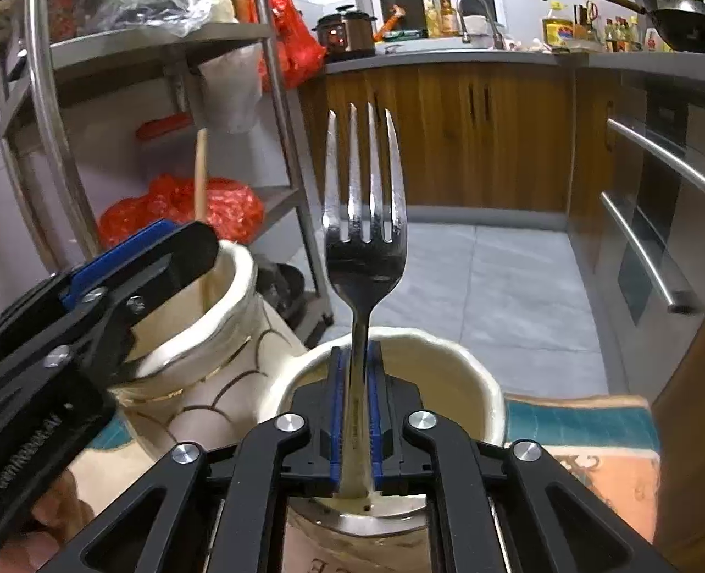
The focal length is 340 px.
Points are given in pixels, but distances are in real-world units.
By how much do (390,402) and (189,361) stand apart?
5.9cm

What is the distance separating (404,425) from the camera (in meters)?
0.077

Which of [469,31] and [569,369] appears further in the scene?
[469,31]

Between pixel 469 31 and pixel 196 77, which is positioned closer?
pixel 196 77

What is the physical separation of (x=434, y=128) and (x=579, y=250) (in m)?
0.775

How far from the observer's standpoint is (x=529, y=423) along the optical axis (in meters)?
0.195

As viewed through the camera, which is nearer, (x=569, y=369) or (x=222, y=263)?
(x=222, y=263)

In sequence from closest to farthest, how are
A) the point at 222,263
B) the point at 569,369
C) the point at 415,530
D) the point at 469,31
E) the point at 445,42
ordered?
the point at 415,530 → the point at 222,263 → the point at 569,369 → the point at 469,31 → the point at 445,42

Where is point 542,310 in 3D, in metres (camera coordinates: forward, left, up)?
(0.982, -0.621, -0.085)

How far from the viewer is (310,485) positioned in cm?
6.7

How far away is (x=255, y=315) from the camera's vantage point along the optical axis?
118 millimetres

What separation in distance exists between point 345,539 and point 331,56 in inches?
65.38

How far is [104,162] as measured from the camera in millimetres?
631

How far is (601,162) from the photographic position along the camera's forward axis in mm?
787

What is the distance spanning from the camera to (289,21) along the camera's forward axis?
0.987m

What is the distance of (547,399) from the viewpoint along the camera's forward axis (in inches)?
8.82

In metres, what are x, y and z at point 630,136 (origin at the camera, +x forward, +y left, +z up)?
(0.491, -0.602, 0.317)

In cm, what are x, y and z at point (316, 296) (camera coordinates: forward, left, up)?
(104.2, 11.0, -3.1)

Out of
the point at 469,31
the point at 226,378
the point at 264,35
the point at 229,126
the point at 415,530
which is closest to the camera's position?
the point at 415,530

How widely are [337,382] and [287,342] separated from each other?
47 mm

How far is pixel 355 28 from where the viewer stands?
122.4 cm

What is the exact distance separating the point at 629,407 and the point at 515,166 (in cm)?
130.3

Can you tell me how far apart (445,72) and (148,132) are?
1.099 meters
